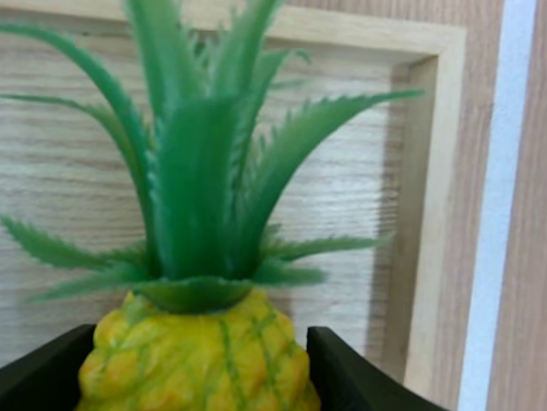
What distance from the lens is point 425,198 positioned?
124mm

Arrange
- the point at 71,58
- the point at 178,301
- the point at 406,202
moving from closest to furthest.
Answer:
the point at 178,301, the point at 71,58, the point at 406,202

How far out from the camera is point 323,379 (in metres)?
0.10

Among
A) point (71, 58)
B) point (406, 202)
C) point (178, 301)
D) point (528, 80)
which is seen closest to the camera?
point (178, 301)

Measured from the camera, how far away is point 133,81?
0.12 metres

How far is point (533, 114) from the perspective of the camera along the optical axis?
0.15 metres

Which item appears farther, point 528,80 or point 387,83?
point 528,80

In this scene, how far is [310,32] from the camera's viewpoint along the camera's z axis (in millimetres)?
112

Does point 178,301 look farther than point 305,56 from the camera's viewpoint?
No

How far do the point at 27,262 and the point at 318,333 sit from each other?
0.278ft

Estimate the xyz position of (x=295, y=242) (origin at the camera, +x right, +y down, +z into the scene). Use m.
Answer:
(0.007, 0.012, 0.132)

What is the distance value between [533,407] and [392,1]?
163mm

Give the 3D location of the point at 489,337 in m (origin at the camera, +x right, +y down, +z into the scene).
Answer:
(0.082, 0.050, 0.161)

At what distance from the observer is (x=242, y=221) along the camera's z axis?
0.08m

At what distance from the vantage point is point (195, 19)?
0.11 metres

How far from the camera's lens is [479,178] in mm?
154

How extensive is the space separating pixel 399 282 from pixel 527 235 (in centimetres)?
6.2

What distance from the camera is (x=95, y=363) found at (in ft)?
0.27

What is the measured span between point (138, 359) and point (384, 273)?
89 millimetres

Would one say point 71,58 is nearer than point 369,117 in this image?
Yes

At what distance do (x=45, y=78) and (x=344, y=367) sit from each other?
0.11 m

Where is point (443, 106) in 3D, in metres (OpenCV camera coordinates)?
(0.048, -0.028, 0.122)

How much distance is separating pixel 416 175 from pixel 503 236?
55 mm
